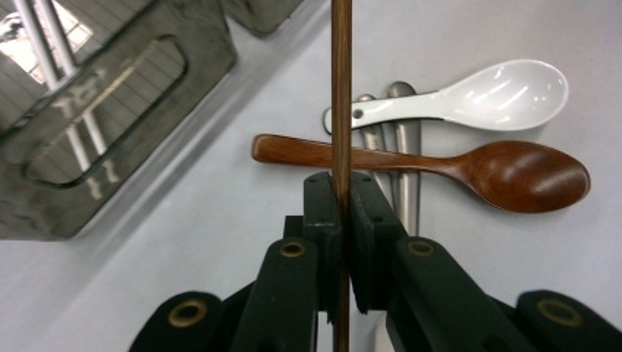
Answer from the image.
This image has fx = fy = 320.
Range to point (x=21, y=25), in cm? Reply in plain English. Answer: That's 20.4 centimeters.
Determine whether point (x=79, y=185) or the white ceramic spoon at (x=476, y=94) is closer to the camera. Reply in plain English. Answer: Point (x=79, y=185) is closer.
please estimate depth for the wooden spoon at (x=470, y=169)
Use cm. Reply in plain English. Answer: It's roughly 17.2 centimeters from the lens.
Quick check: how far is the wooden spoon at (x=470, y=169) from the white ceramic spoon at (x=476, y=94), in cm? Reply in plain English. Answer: Around 4.7 centimeters.
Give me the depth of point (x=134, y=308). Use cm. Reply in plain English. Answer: That's 17.0 centimeters.
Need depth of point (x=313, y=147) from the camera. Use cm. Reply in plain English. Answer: Maybe 17.4 centimeters.
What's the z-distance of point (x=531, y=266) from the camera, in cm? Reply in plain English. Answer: About 17.7 centimeters from the camera.
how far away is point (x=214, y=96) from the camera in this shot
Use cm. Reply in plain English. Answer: I'd say 19.7 centimeters.
